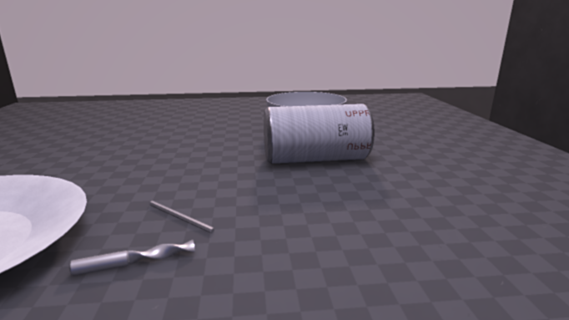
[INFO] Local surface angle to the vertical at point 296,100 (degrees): 12 deg
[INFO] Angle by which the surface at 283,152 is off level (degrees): 70 deg
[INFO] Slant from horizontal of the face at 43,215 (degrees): 22 deg
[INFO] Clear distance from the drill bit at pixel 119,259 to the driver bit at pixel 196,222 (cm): 2.3 cm
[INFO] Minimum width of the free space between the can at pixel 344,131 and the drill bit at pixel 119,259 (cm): 16.4 cm
